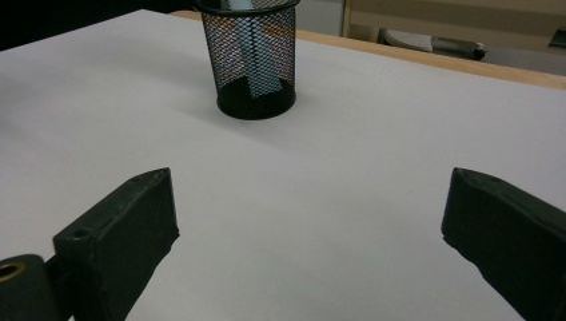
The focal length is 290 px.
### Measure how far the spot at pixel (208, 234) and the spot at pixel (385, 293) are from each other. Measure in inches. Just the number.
4.3

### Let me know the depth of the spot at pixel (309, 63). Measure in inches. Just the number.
14.6

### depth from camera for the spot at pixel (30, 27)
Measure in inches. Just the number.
28.2

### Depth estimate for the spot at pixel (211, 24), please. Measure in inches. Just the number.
9.1

